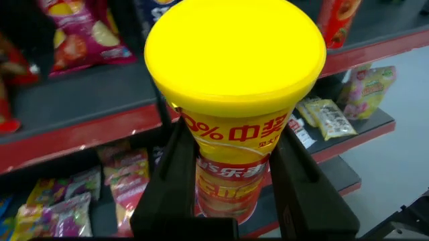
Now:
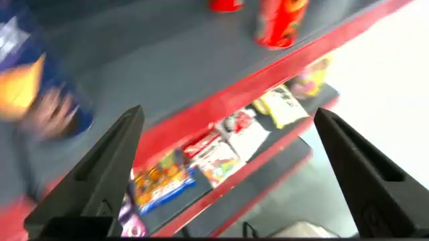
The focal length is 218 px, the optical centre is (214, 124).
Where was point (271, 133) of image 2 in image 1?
[316, 142]
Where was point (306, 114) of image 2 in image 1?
[354, 132]
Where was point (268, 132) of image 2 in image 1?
[314, 141]
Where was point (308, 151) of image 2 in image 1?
[357, 181]
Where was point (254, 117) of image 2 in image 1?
[303, 126]
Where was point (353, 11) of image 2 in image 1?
[401, 29]
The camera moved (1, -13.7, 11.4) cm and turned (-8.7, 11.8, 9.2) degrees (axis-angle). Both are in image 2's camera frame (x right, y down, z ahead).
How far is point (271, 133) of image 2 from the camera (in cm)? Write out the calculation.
Same point in image 1: (316, 142)
Lens distortion: small
Corrected for the turn = (316, 142) rotated by (8.7, -11.8, -9.2) degrees = (265, 97)
Parallax in y = 97 - 133 = -36 px
Pixels from centre = 97 - 124 = -27 px
Depth = (focal length * move down - pixels from centre * move ahead) / parallax = (218 * (-13.7) - (-27) * 11.4) / (-36) = (-2986.6 - (-307.8)) / (-36) = -2678.8 / (-36) = 74.4 cm
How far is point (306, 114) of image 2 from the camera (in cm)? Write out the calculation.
Same point in image 1: (354, 132)
Lens distortion: small
Corrected for the turn = (354, 132) rotated by (8.7, -11.8, -9.2) degrees = (296, 82)
Parallax in y = 82 - 114 = -32 px
Pixels from centre = 82 - 124 = -42 px
Depth = (focal length * move down - pixels from centre * move ahead) / parallax = (218 * (-13.7) - (-42) * 11.4) / (-32) = (-2986.6 - (-478.8)) / (-32) = -2507.8 / (-32) = 78.4 cm
